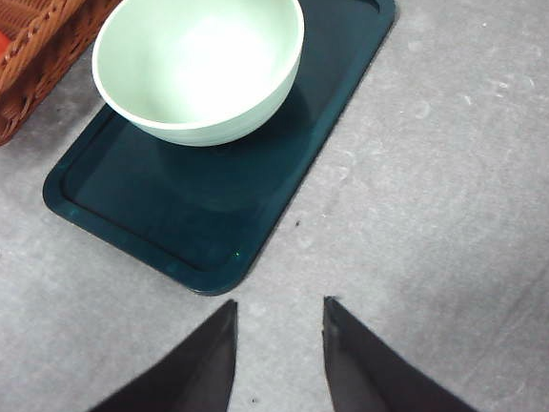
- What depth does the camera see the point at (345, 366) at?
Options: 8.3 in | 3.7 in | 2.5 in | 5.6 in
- 3.7 in
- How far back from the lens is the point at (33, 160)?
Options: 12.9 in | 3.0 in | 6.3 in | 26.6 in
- 12.9 in
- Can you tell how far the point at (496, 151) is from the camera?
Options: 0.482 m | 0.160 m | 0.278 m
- 0.278 m
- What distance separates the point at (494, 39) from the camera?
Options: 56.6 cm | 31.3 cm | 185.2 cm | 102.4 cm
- 31.3 cm
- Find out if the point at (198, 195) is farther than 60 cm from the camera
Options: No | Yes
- No
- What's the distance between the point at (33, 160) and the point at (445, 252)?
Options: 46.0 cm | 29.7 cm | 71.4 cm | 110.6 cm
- 29.7 cm
